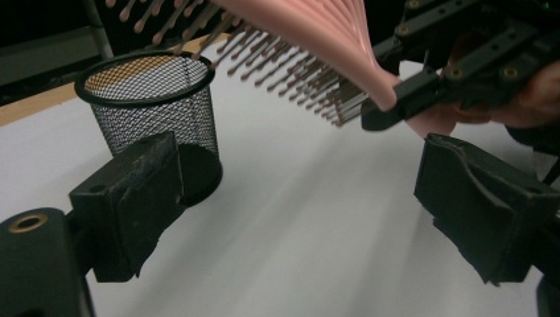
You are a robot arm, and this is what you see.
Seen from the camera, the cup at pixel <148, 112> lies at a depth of 17.0 cm.
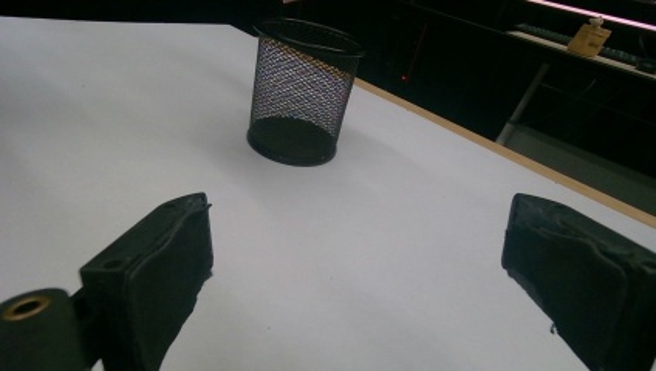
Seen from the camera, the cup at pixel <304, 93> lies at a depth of 25.3 cm.
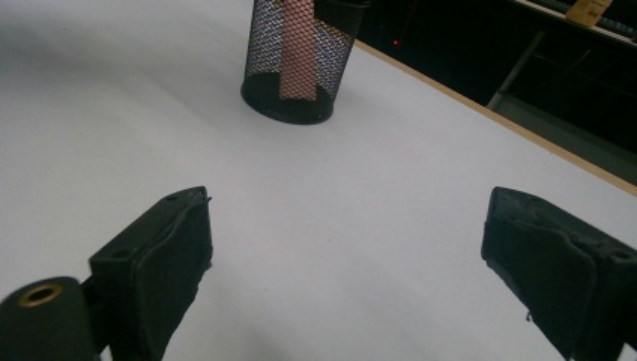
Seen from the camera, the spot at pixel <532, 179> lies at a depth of 30.7 cm.
